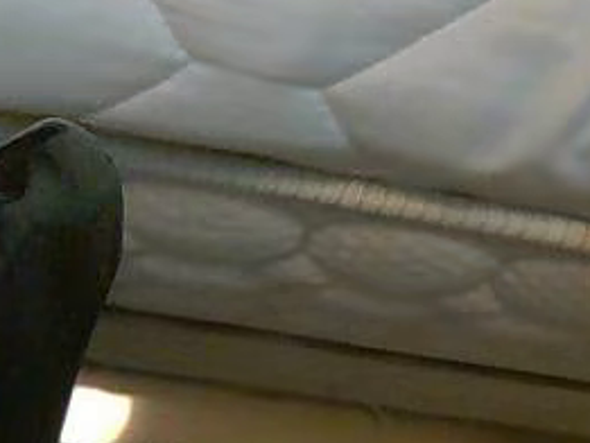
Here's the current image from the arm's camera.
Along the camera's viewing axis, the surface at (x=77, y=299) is 8.5cm out.
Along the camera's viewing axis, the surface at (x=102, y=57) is 24.4cm out.
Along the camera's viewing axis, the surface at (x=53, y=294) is 7.8cm out.
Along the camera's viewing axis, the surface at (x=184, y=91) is 25.0cm out.
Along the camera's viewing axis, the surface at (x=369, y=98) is 25.0cm out.
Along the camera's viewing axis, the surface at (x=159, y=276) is 38.3cm out.
